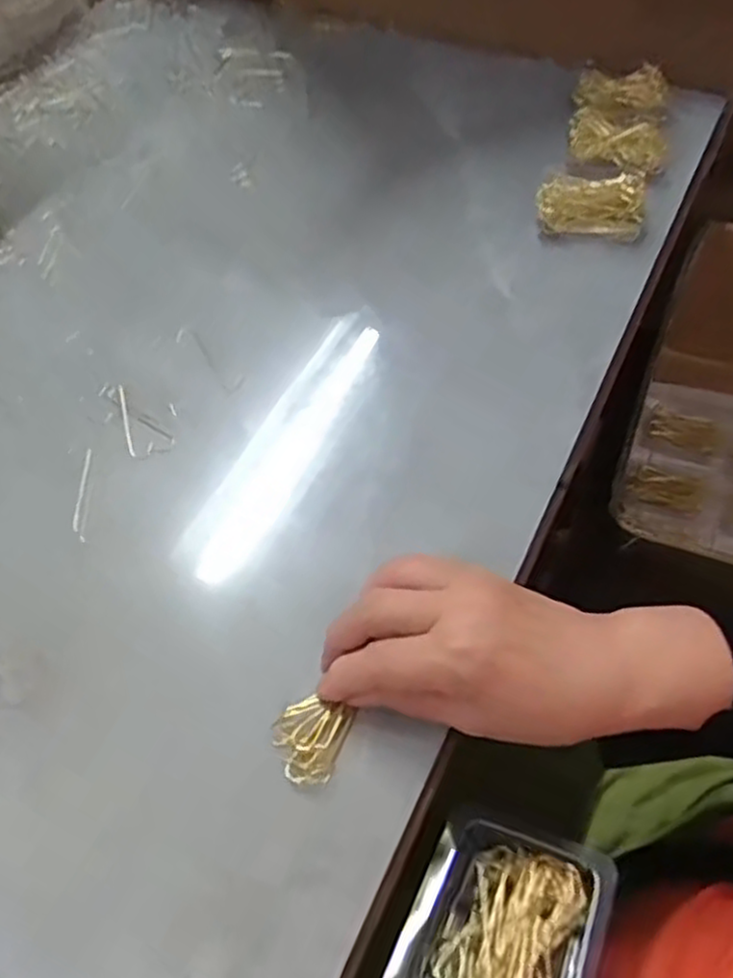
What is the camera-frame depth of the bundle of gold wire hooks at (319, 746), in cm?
35.2
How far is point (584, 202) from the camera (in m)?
0.526
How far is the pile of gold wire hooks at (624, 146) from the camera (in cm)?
57.1
